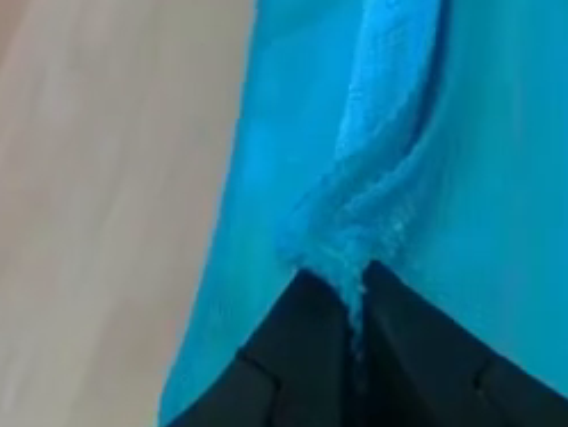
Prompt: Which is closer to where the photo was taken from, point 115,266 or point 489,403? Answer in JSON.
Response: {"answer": "point 489,403"}

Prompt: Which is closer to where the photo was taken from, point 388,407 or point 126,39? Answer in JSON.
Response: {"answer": "point 388,407"}

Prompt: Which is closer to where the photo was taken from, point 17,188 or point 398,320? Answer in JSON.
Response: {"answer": "point 398,320"}

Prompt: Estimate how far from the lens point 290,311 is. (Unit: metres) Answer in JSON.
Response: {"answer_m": 0.088}

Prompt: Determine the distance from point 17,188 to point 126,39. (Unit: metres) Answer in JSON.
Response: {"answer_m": 0.070}

